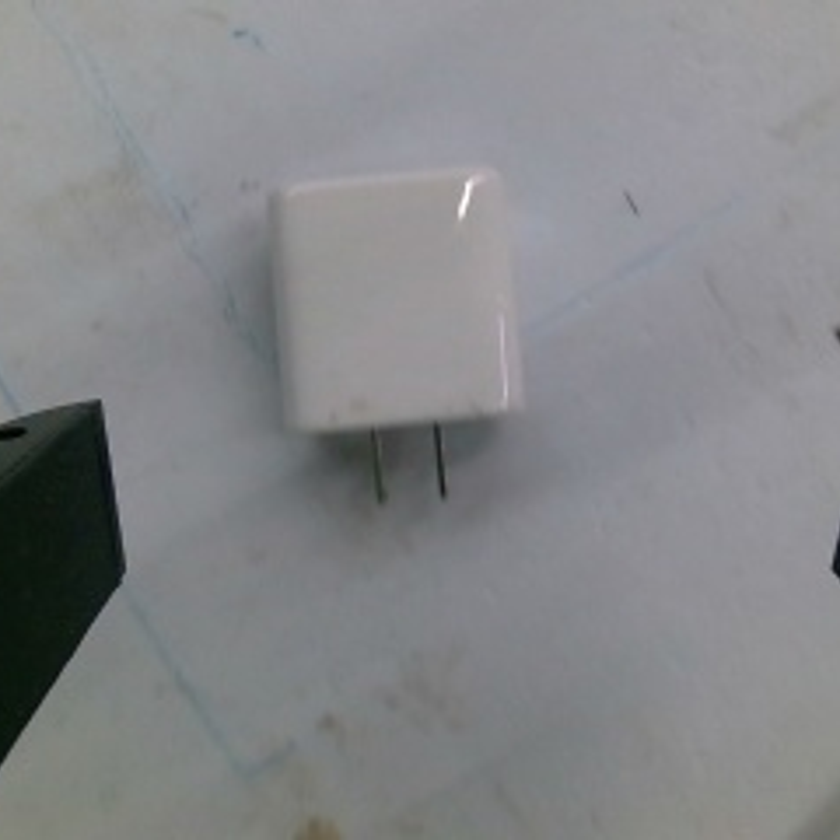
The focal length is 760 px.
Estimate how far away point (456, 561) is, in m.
0.168
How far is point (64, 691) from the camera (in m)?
0.165
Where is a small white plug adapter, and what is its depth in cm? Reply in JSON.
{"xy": [400, 302], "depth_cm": 15.0}
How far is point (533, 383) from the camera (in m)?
0.170
